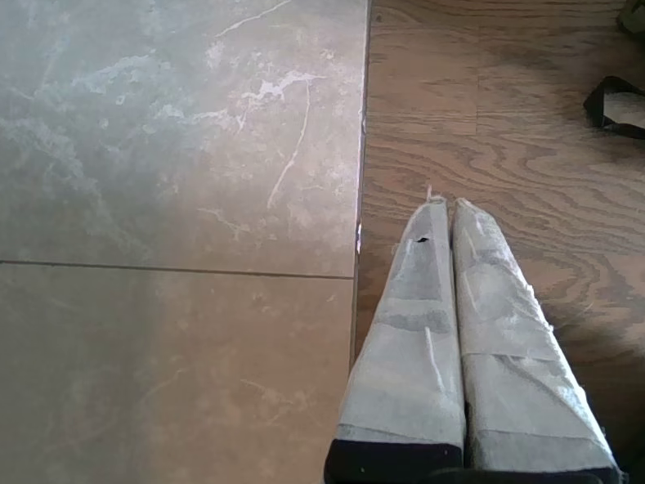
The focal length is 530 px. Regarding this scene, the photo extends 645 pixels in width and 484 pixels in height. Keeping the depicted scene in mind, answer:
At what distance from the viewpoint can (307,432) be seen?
59.2cm

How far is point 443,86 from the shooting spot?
60.6 cm

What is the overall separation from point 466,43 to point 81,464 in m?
0.66

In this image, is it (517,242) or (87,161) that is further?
(87,161)

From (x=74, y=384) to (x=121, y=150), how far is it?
0.27 meters

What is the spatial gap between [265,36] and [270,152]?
140mm

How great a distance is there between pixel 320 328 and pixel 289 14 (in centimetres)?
37.0

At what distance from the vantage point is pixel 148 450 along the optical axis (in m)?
0.62

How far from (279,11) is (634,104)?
1.422ft

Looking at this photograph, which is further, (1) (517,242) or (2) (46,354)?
(2) (46,354)

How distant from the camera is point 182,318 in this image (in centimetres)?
62.3

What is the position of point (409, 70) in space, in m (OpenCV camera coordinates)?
(0.103, -0.202, 0.613)

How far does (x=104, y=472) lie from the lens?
630 millimetres

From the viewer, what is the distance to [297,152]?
62.2cm

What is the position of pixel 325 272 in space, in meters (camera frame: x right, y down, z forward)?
(0.005, 0.035, 0.607)

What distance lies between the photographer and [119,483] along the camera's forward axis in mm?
624

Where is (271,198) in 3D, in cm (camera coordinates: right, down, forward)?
(-5.6, -5.0, 62.1)

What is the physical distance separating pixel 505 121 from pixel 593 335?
268mm

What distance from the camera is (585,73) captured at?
0.58 m

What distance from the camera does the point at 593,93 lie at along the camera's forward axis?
57.8 centimetres
